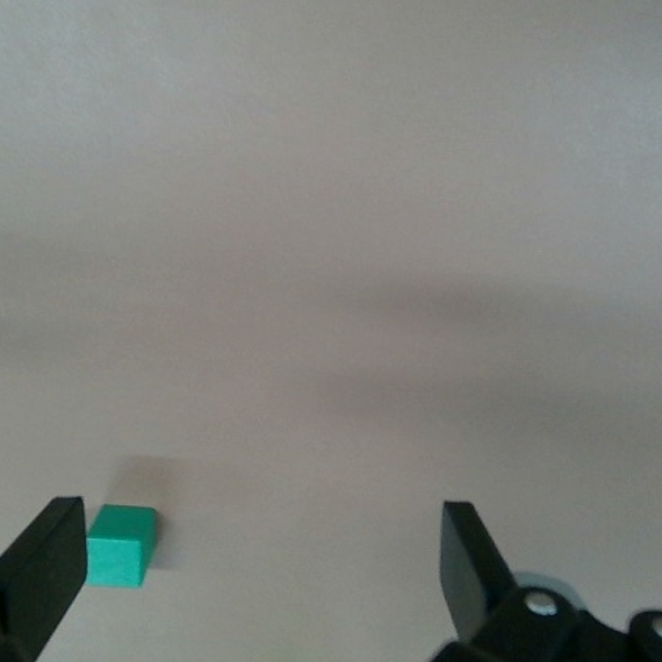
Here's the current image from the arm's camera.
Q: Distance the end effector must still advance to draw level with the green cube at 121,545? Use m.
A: 0.329 metres.
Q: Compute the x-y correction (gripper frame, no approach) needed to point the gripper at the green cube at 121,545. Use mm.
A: 147 millimetres left and 192 millimetres down.
